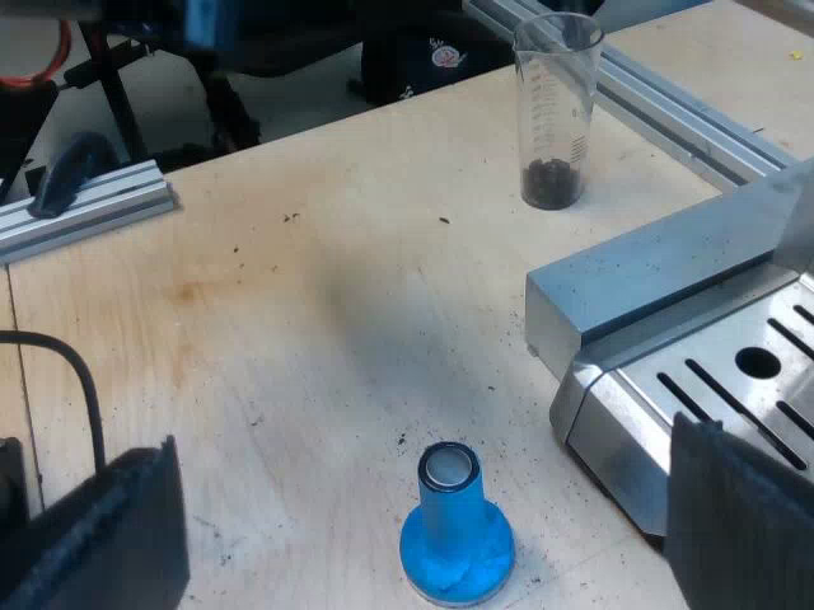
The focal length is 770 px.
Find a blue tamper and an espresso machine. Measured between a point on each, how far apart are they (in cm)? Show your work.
Blue tamper: pixel (453, 540), depth: about 31.7 cm
Espresso machine: pixel (687, 331), depth: about 35.9 cm
Offset across the image: about 13.8 cm
Depth offset = 35.9 - 31.7 = 4.2 cm
Total distance = sqrt(offset across the image^2 + depth offset^2) = sqrt(13.8^2 + 4.2^2) = 14.4 cm
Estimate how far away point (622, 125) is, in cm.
58.6
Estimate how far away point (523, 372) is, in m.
0.423
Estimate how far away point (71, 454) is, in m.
0.411
